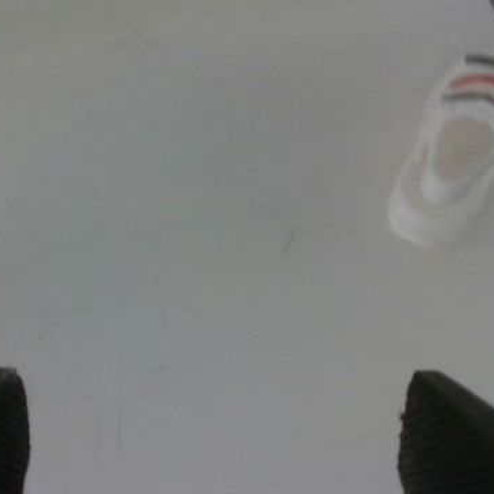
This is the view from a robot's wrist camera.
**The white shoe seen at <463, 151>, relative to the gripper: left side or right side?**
right

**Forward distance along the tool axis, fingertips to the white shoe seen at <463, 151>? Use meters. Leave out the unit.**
0.196

